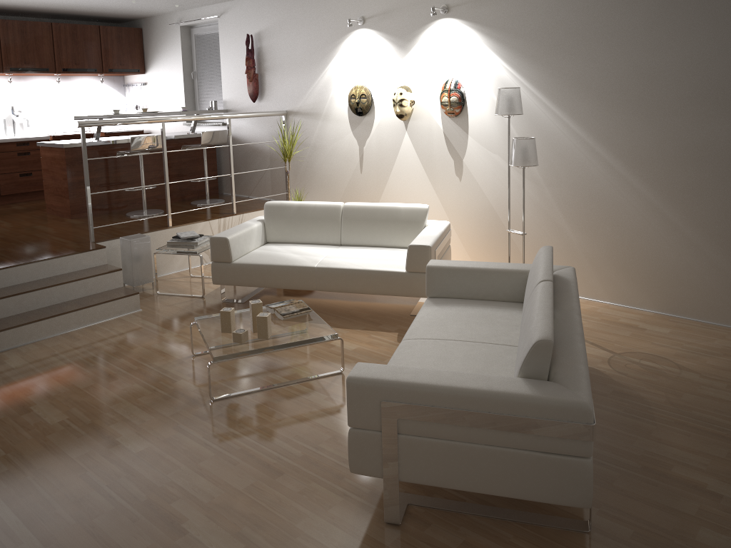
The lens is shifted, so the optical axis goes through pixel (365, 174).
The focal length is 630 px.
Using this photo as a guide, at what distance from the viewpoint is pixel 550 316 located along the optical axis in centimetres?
251

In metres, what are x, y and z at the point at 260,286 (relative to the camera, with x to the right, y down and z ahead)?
(-0.81, 0.87, 4.84)

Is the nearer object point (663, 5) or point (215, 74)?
point (663, 5)

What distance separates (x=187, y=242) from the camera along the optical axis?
530 cm

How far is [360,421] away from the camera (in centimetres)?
238

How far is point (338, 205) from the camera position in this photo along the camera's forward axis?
5.31m

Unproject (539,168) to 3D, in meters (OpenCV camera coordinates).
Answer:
(1.40, -0.05, 5.04)

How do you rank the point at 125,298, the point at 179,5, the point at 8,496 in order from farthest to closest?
the point at 179,5, the point at 125,298, the point at 8,496

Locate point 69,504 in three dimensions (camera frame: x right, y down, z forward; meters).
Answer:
(-1.22, 1.37, 2.58)

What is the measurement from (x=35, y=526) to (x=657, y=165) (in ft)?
13.7

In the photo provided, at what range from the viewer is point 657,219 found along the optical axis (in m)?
4.48

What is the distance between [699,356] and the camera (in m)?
3.81

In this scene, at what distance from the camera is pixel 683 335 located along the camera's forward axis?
163 inches

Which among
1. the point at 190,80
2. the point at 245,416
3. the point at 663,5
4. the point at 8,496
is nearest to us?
the point at 8,496

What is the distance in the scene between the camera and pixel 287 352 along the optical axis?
4053 millimetres

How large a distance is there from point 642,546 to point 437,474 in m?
0.76

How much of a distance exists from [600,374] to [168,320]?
306cm

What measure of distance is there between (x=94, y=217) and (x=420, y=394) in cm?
529

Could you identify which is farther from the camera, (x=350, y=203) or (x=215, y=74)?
(x=215, y=74)

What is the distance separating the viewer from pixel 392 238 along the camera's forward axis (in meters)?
5.12

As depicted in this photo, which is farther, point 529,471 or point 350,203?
point 350,203

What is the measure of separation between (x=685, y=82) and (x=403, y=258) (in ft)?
7.66

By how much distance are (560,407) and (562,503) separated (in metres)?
0.36
